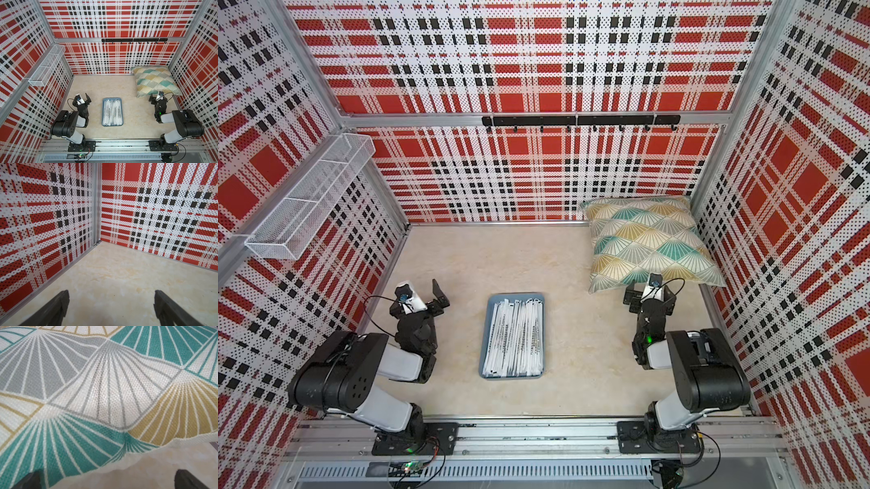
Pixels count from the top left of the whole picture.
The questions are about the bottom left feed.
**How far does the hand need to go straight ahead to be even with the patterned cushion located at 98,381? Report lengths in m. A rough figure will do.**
I'd say 0.05 metres.

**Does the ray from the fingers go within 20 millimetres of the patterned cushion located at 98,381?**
no

